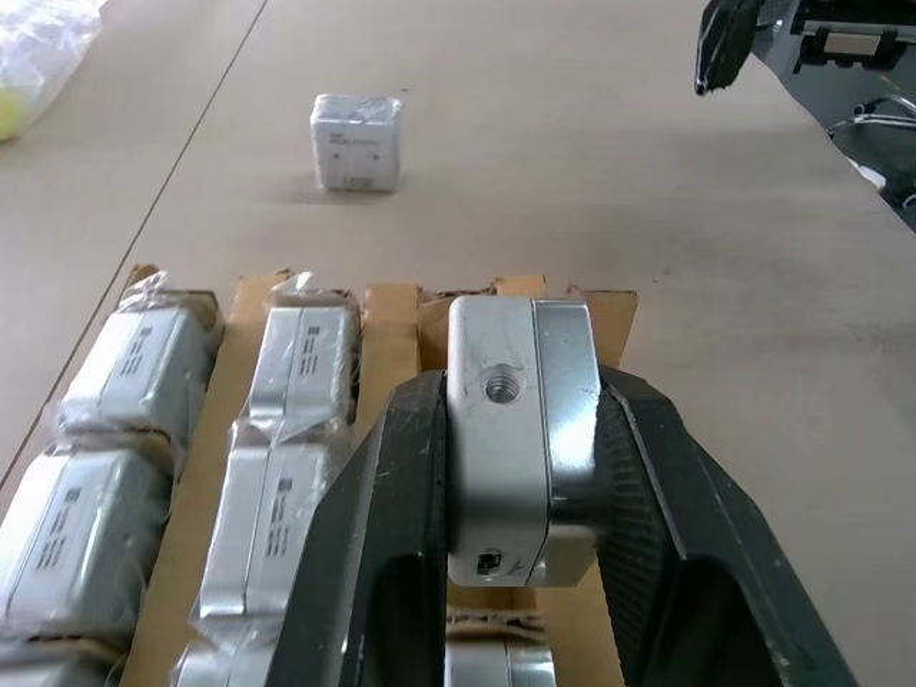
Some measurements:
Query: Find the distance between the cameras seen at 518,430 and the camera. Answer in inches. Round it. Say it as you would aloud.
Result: three inches
